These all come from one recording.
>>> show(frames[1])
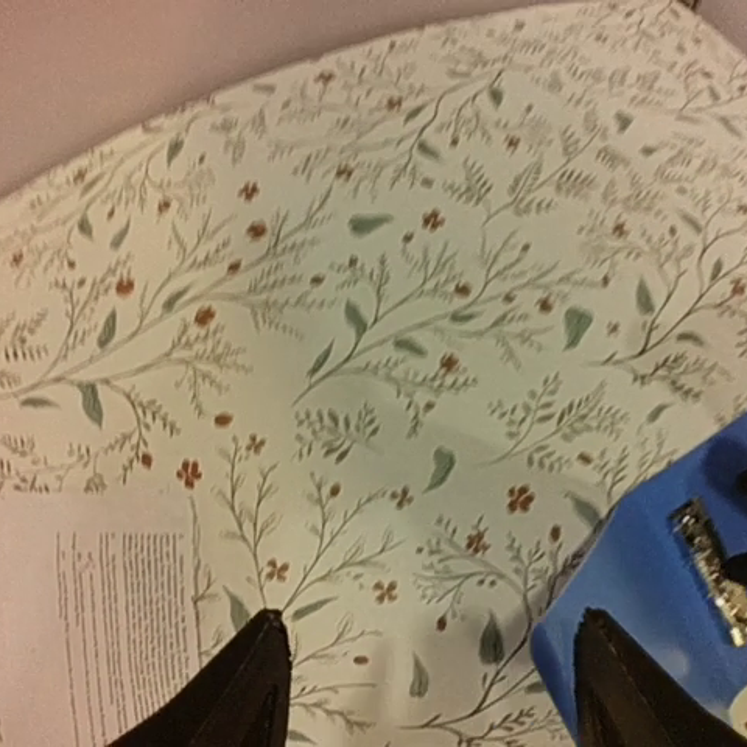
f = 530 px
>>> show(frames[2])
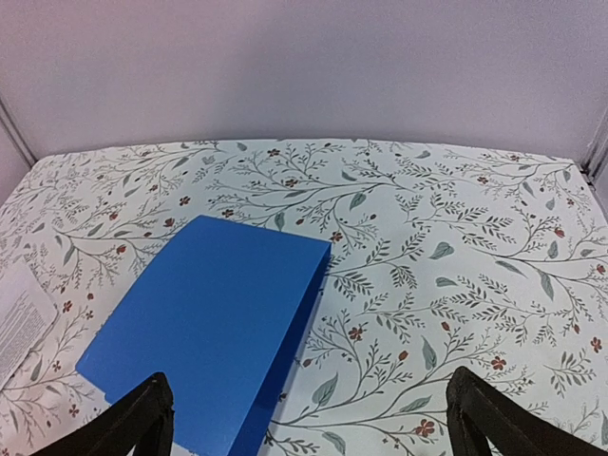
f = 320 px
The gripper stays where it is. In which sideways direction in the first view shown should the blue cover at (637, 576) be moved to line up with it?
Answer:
left
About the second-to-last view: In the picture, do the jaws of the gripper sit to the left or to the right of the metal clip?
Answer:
left
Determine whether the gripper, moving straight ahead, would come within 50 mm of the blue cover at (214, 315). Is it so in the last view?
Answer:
no
